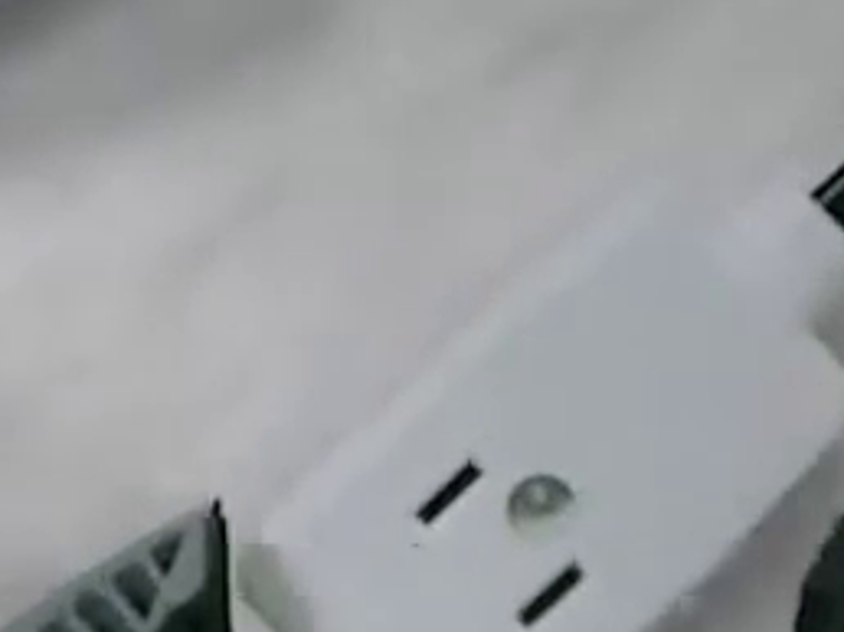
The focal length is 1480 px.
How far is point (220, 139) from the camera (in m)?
0.134
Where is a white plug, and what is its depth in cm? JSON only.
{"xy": [479, 558], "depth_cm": 12.3}
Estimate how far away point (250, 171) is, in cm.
13.4
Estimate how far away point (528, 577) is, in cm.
12.2
